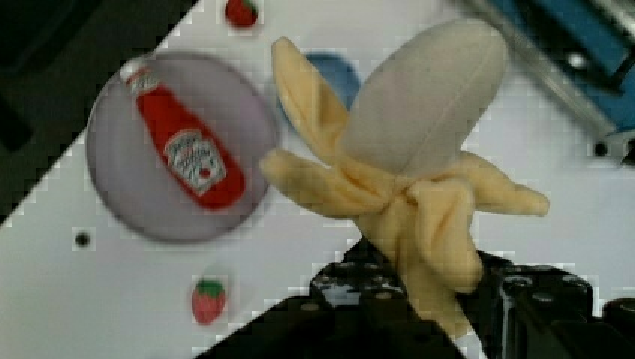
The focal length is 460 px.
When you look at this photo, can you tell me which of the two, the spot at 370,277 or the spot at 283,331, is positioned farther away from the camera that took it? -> the spot at 370,277
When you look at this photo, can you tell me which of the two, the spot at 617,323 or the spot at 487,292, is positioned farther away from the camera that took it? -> the spot at 487,292
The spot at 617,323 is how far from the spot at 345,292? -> ~0.064 meters
